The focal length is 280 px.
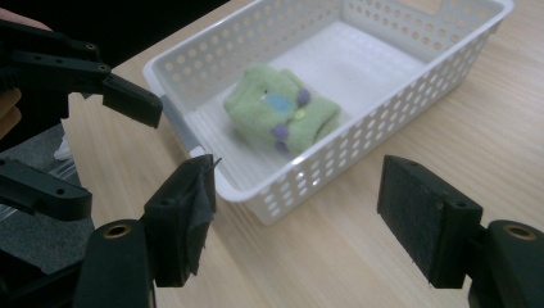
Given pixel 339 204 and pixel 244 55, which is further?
pixel 244 55

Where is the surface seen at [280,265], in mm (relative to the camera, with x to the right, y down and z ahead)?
(8, 94, 236)

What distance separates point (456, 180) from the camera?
9.57 inches

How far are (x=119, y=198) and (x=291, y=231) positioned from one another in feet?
0.646

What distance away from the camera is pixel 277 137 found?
0.874 ft

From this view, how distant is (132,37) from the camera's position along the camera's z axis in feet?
2.590

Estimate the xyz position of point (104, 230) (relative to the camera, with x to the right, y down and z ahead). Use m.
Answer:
(-0.039, 0.018, 0.064)

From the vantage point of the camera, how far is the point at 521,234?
63 millimetres

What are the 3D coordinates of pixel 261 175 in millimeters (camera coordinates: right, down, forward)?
(-11, 22, 287)

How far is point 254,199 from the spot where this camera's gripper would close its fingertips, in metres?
0.088

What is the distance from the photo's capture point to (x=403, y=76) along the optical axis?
319 millimetres

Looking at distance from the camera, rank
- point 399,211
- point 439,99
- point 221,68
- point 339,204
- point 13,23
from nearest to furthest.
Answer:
1. point 399,211
2. point 13,23
3. point 339,204
4. point 439,99
5. point 221,68

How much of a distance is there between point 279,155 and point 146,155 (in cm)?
16.2

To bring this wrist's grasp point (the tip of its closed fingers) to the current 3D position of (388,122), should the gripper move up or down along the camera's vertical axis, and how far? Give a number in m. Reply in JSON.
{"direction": "up", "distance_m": 0.033}

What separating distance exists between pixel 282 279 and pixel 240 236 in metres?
0.054

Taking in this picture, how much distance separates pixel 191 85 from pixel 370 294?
0.283 metres

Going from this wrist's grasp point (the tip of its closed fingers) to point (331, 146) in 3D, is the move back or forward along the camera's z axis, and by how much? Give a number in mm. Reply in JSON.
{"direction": "forward", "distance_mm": 91}

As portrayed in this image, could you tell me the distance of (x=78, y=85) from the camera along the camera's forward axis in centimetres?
17.1

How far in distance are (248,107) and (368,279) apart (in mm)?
187

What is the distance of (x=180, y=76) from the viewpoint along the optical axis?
0.319 meters

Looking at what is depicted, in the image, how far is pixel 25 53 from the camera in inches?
6.29

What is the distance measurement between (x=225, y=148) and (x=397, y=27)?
0.252 m

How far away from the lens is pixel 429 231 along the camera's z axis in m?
0.074

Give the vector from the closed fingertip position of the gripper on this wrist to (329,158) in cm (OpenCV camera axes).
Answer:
(3.5, -0.3, 10.2)

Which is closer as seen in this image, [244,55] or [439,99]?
[439,99]

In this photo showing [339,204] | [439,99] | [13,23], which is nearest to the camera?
[13,23]

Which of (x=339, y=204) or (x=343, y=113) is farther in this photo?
(x=343, y=113)
